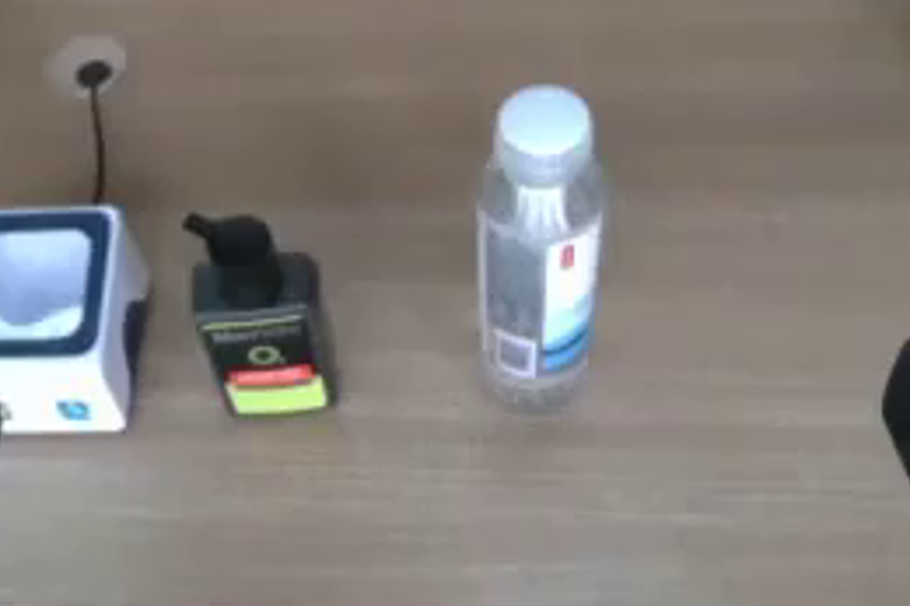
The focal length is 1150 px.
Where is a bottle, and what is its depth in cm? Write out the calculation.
Location: (540, 208)
Edges: (481, 248), (600, 248)
Apparent size = 600 - 481 = 119 px
Physical size: about 5.1 cm
Distance = focal length * physical size / apparent size = 1150 * 5.1 / 119 = 49.3 cm
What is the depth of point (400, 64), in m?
0.74
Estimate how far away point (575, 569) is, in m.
0.58
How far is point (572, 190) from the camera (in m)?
0.47
